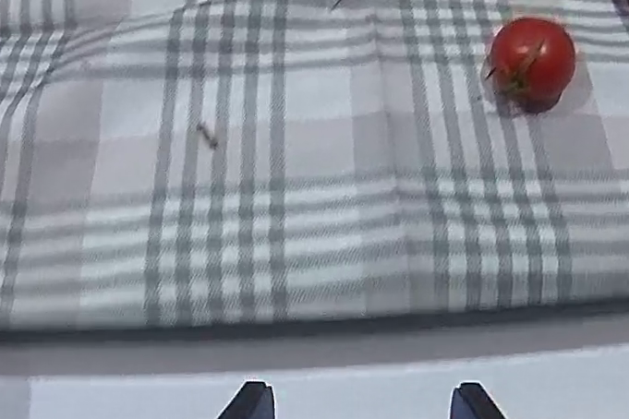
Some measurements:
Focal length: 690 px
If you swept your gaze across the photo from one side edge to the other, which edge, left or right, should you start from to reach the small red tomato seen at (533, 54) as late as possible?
Left
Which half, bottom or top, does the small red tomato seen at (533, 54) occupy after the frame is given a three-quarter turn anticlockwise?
Bottom
